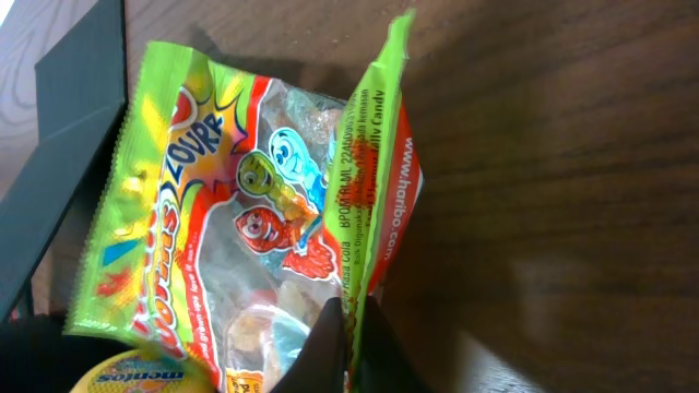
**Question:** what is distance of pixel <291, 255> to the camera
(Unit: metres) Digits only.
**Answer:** 0.118

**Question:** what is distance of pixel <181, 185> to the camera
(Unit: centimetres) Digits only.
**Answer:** 13.3

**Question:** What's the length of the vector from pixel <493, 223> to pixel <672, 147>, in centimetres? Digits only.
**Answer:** 3.8

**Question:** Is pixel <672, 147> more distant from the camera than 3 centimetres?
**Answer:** Yep.

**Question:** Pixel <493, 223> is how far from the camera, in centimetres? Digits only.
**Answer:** 9.0

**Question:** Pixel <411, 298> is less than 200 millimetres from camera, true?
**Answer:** Yep.

